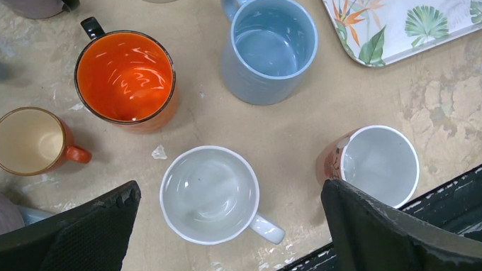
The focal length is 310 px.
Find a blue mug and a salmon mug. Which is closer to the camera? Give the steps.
Blue mug: pixel (270, 48), depth ≈ 38.5 cm
Salmon mug: pixel (32, 146), depth ≈ 30.3 cm
Comparison: 30.3 < 38.5
Closer to the camera: salmon mug
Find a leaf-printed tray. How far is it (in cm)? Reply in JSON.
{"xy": [404, 6], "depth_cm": 42.7}
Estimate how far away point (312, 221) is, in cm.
37.0
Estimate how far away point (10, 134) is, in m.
0.28
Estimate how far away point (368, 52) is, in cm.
40.9
